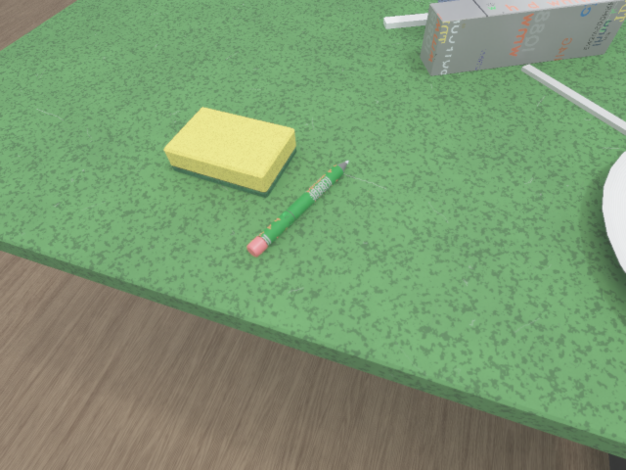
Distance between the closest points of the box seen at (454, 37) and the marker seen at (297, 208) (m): 0.161 m
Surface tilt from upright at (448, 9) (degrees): 90°
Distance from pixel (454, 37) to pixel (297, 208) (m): 0.244 m
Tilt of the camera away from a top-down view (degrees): 36°
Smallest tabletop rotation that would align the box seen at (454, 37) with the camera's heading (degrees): 86°
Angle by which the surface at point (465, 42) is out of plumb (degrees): 0°
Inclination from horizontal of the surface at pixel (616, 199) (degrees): 17°
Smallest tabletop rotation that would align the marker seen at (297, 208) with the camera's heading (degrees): 44°
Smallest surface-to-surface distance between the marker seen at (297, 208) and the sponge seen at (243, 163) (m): 0.025 m
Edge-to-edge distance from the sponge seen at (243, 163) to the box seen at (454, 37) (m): 0.178 m
